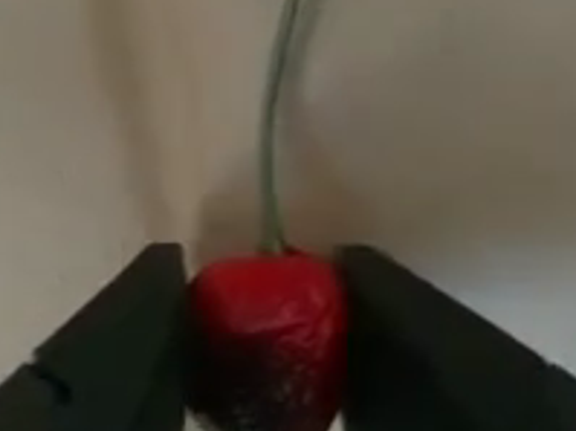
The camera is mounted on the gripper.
What's the distance from my viewpoint to the stem at (267, 122)?
A) 10.6 centimetres
B) 3.9 centimetres
C) 7.6 centimetres
D) 5.4 centimetres

A

What's the distance from my viewpoint to the small red cherry at (267, 351)?
A) 4.3 centimetres
B) 0.9 centimetres
C) 9.5 centimetres
D) 2.0 centimetres

C

What's the distance from my viewpoint to the point at (137, 351)?
A) 7.7 centimetres
B) 4.9 centimetres

A

What's the distance from my viewpoint to the point at (70, 192)?
A) 6.7 centimetres
B) 11.0 centimetres

B

What's the distance from my viewpoint to the point at (571, 10)?
A) 10.0 centimetres
B) 5.0 centimetres

A

